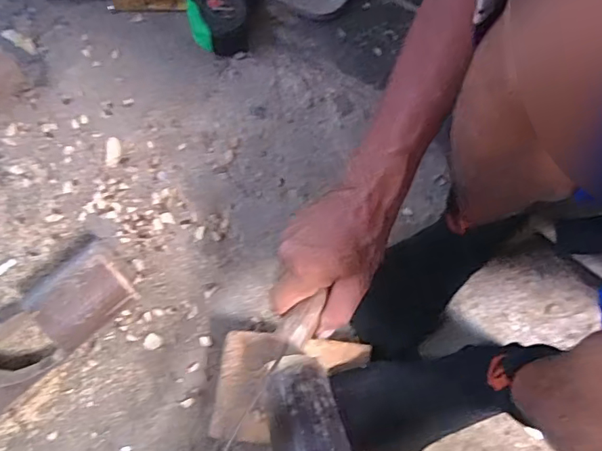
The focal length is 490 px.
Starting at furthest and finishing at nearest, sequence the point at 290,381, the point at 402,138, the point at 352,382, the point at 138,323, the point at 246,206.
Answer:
the point at 246,206
the point at 138,323
the point at 352,382
the point at 290,381
the point at 402,138

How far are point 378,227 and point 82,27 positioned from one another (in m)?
0.50

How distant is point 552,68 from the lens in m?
0.21

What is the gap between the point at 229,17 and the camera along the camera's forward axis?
0.63m

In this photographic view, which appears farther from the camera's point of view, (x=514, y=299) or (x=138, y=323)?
(x=514, y=299)

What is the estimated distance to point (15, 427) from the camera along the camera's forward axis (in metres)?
0.49

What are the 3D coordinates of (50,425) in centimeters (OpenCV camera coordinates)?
(-27.6, 22.0, 49.7)

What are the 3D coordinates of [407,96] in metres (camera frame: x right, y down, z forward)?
(0.079, -0.096, 0.394)

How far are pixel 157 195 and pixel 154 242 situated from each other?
61 millimetres

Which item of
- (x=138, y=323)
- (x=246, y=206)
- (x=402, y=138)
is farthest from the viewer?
(x=246, y=206)

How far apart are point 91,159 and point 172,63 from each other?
16.4cm

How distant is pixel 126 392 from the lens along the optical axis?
51.9 cm

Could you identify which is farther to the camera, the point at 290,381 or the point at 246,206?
the point at 246,206

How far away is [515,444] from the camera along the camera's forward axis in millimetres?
554

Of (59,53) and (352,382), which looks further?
(59,53)

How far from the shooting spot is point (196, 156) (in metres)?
0.62

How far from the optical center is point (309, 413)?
41.3cm

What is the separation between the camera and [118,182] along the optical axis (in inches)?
23.39

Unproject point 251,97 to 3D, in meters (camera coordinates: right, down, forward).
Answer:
(-0.066, -0.160, 0.644)

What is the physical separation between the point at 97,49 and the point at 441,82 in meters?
0.47

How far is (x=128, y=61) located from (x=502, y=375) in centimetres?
56.2

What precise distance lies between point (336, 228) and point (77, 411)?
1.173 feet

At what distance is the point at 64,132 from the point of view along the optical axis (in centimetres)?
60.7
